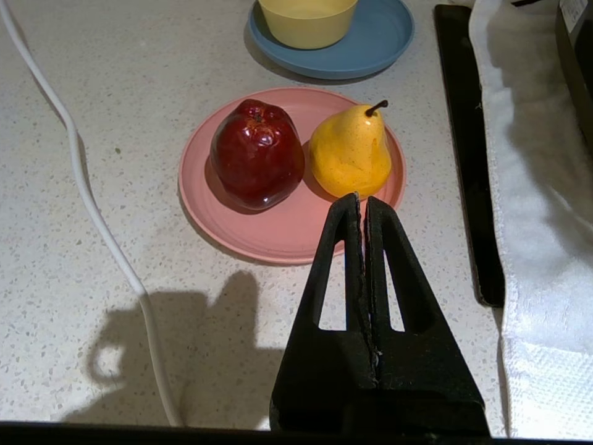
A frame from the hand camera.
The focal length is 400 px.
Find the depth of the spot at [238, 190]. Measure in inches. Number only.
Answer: 12.1
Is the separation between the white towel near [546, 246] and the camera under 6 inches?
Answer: No
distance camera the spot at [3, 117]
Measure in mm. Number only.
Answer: 406
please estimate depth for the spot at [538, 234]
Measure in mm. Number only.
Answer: 340
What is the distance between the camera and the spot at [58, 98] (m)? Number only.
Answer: 0.423
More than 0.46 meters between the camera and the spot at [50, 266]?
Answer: No
